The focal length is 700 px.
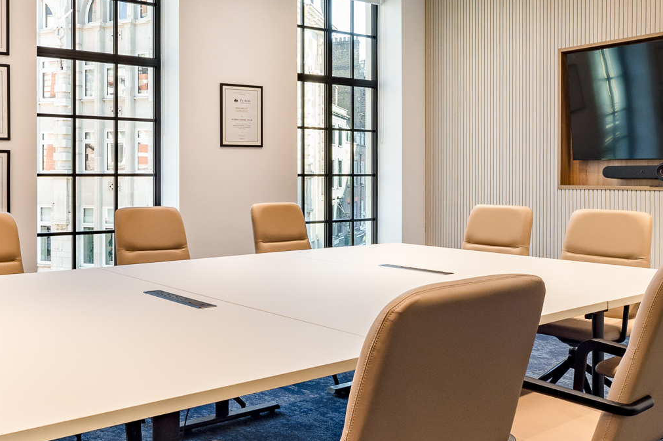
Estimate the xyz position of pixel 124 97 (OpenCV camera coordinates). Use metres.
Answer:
(-1.83, -1.07, 5.93)

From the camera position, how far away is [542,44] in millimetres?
6709

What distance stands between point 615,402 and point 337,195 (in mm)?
5917

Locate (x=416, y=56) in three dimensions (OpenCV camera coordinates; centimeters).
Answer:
(88, -179, 770)

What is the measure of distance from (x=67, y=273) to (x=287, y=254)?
134cm

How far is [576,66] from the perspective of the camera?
21.1 feet

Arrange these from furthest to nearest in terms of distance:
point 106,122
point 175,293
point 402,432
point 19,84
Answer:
point 106,122 → point 19,84 → point 175,293 → point 402,432

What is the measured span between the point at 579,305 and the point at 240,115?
427 centimetres

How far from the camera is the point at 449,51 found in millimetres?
7568

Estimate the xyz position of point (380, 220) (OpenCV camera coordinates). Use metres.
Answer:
(0.50, 0.00, 7.92)

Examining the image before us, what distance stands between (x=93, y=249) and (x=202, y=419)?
267 centimetres

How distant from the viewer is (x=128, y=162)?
597 centimetres

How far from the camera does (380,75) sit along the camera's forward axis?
25.9 ft

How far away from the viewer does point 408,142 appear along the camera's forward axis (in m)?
7.66

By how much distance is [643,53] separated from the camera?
5948mm

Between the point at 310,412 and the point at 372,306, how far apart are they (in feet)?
5.43

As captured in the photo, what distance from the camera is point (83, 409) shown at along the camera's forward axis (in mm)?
1305

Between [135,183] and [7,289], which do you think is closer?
[7,289]

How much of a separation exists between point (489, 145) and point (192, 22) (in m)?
3.20

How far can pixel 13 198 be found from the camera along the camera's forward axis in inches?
194

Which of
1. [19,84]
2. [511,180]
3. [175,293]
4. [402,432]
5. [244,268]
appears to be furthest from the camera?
[511,180]

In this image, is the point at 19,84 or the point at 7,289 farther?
the point at 19,84

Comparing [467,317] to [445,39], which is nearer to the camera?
[467,317]
